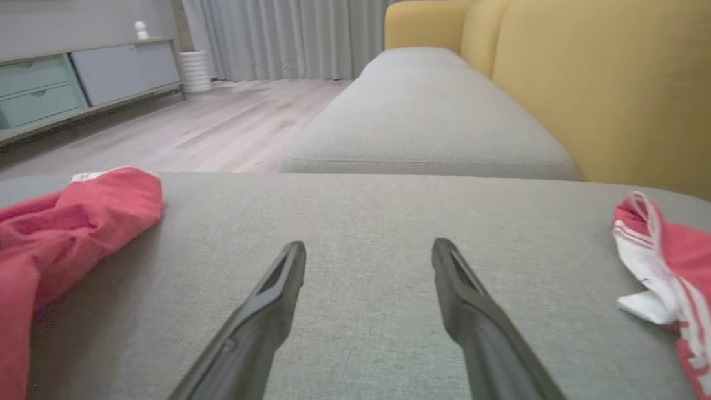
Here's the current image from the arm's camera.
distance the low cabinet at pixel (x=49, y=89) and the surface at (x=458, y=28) 105 in
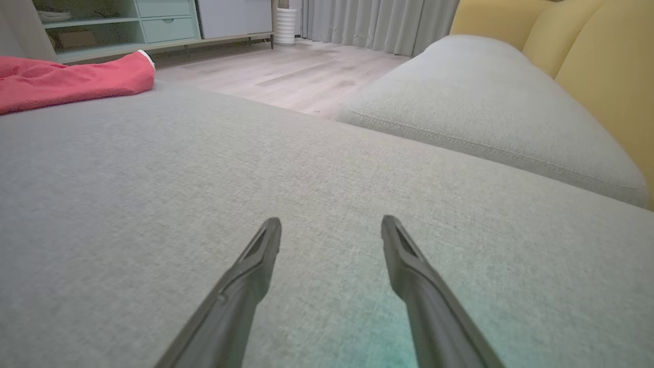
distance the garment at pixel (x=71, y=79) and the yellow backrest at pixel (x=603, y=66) 50 in
